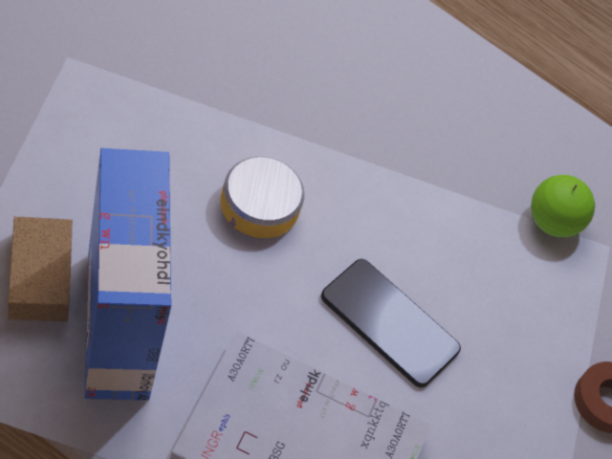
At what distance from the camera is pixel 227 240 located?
138.8 centimetres

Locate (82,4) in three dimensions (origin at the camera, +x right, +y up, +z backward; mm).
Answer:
(-252, 254, -1515)

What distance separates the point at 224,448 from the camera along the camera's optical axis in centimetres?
124.5

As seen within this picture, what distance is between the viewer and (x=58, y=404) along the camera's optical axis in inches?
49.50

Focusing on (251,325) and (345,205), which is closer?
(251,325)

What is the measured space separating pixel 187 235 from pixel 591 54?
1299mm

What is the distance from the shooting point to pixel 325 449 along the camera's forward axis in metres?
1.264

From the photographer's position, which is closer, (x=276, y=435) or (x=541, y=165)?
(x=276, y=435)

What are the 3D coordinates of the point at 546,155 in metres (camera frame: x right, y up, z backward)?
(0.274, 0.085, -1.532)

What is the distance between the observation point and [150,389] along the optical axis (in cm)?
125.7

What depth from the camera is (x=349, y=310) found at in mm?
1363

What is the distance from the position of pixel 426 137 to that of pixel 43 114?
42.3 centimetres

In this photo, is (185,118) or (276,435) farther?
(185,118)

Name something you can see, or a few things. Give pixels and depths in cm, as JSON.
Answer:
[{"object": "can", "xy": [262, 197], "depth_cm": 138.2}]

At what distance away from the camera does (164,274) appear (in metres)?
1.134

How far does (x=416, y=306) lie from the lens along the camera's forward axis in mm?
1381

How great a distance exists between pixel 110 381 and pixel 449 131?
51.3 cm

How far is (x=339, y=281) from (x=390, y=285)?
5.4cm
